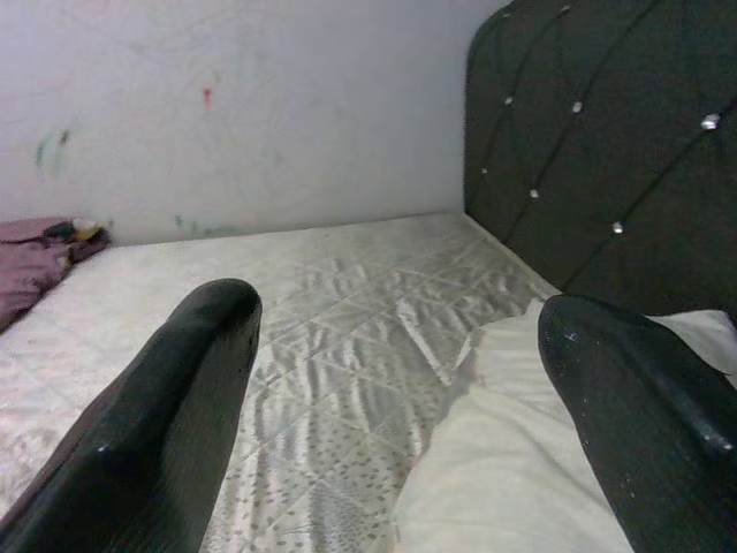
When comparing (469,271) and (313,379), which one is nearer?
(313,379)

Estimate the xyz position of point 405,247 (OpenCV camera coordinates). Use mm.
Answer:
(88, -72, 1199)

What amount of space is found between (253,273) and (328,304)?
26.2cm

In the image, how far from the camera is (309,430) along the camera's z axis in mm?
634

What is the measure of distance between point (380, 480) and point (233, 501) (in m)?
0.170

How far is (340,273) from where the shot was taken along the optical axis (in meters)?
1.088

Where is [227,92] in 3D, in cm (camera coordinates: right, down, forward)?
(-38.2, -48.4, 124.3)

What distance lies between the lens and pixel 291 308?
95.0cm

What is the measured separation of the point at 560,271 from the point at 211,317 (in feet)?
3.043

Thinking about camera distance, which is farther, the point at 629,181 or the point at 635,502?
the point at 629,181

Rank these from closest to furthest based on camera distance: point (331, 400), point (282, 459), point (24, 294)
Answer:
point (282, 459)
point (331, 400)
point (24, 294)

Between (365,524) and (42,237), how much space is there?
1.152 meters

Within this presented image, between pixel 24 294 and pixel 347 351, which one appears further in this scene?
pixel 24 294

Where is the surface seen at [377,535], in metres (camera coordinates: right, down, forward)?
(0.006, 0.272, 0.489)

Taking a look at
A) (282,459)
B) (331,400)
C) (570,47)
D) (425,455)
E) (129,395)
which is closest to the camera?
(129,395)

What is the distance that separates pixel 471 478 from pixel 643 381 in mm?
333

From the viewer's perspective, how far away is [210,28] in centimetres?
118.1

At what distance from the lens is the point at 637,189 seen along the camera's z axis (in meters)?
0.689

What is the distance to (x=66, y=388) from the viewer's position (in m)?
0.747

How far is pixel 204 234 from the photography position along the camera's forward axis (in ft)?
4.519

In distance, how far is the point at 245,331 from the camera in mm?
94

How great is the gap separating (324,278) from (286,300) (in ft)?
0.390

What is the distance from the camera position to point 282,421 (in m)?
0.653
